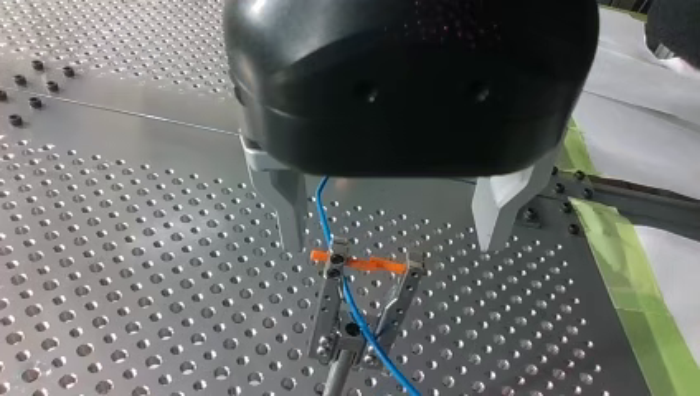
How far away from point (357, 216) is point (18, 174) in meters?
0.264

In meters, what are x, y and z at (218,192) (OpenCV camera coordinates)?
(-0.112, -0.018, 0.411)

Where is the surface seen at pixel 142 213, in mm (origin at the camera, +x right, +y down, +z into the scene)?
(-160, 0, 378)

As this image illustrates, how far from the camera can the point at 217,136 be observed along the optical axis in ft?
1.529

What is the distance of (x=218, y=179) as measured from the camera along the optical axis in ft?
1.391

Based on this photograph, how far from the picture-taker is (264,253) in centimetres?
37.3

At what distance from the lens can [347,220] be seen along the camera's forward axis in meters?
0.415

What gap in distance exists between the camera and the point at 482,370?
33.5cm

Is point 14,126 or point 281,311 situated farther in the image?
point 14,126

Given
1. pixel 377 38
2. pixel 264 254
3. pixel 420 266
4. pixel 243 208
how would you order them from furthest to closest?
pixel 243 208 > pixel 264 254 > pixel 420 266 > pixel 377 38

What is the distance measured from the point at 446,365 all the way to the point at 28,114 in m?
0.406

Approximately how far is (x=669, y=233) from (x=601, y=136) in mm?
177

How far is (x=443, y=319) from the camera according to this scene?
0.359 m

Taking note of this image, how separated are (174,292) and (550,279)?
0.289 meters

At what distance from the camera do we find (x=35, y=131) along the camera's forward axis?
16.68 inches

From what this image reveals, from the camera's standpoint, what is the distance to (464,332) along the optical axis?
1.163 ft

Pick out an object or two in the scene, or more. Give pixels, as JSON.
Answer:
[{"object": "blue cable", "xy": [347, 292]}]

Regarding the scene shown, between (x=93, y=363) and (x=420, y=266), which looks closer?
(x=420, y=266)
